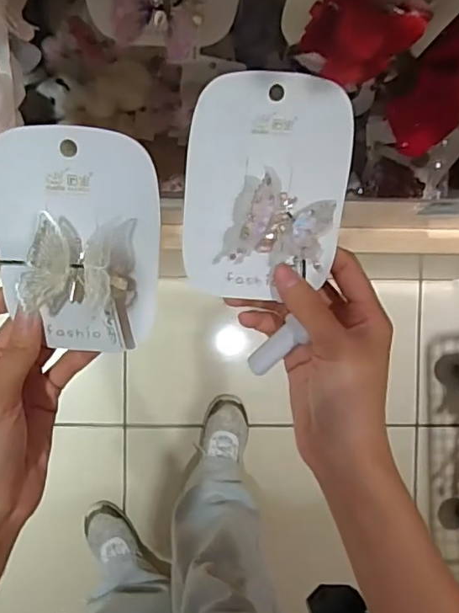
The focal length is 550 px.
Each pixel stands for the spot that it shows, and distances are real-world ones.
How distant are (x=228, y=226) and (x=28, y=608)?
102.2 centimetres

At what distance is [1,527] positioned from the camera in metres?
0.27

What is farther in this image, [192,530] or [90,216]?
[192,530]

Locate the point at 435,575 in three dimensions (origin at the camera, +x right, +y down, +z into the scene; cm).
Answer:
(10.6, 13.9, 28.1)

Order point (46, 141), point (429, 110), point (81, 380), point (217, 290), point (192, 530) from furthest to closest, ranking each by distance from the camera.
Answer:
1. point (81, 380)
2. point (192, 530)
3. point (429, 110)
4. point (217, 290)
5. point (46, 141)

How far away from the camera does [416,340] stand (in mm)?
1215

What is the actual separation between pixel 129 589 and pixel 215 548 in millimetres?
236

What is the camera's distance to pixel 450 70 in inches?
13.78

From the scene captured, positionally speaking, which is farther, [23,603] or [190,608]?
[23,603]

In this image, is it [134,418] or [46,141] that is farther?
[134,418]

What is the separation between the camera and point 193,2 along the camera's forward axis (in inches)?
12.80

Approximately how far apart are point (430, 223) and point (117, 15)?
0.55m

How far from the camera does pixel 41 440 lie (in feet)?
1.00

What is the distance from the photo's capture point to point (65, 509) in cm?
105.3

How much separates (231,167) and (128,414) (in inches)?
34.98

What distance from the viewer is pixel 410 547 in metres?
0.28

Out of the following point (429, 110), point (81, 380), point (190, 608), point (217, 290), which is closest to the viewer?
point (217, 290)

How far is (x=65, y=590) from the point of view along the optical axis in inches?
40.13

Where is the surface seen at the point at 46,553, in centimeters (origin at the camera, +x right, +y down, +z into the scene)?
(-36.7, 49.5, 103.2)

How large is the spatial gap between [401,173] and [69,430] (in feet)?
2.51

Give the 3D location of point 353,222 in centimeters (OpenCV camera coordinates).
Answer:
(15.7, -10.5, 73.7)

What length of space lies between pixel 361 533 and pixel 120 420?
0.87 m

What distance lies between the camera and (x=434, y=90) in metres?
0.36
